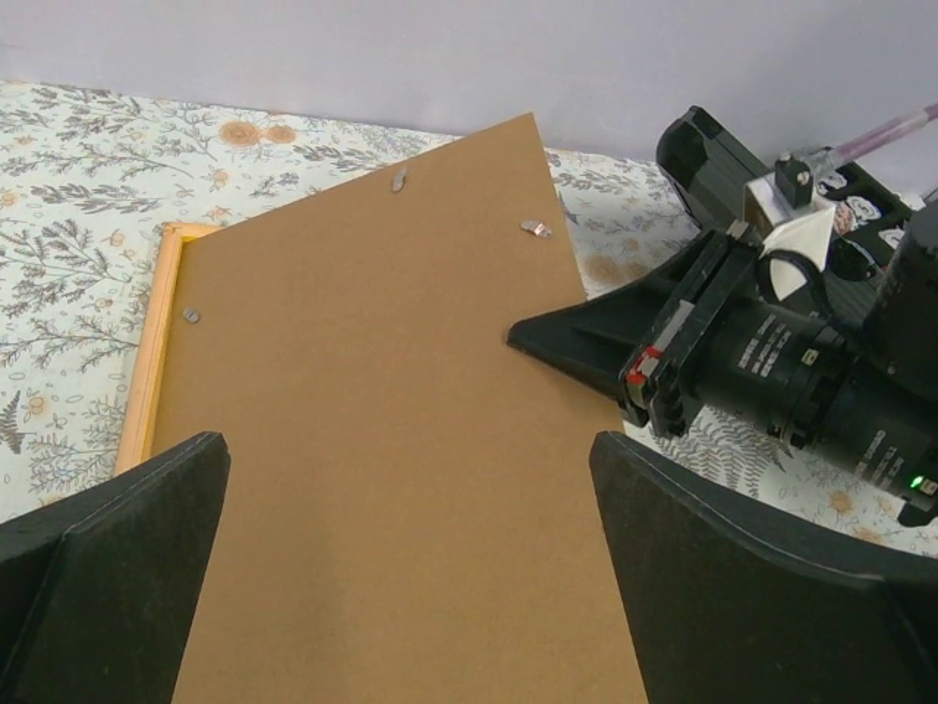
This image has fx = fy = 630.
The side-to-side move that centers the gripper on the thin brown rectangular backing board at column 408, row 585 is 0.2 inches to the left.
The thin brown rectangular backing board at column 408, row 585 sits 11.7 inches from the camera.
